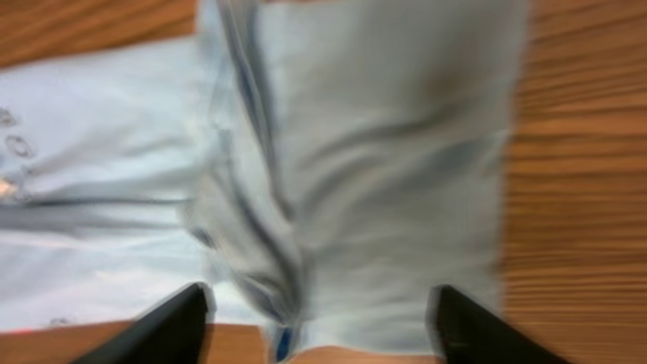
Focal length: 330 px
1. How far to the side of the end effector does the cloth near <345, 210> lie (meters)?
Right 0.013 meters
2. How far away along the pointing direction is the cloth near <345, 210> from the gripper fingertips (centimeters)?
About 7.9 centimeters
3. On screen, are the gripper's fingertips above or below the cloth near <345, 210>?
Below
